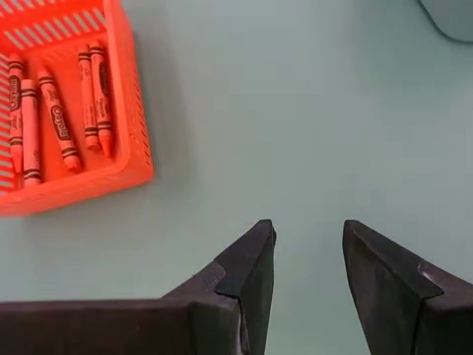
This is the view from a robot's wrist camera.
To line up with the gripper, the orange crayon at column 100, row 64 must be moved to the right in this image.
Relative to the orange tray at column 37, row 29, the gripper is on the right.
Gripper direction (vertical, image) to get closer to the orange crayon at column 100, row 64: up.
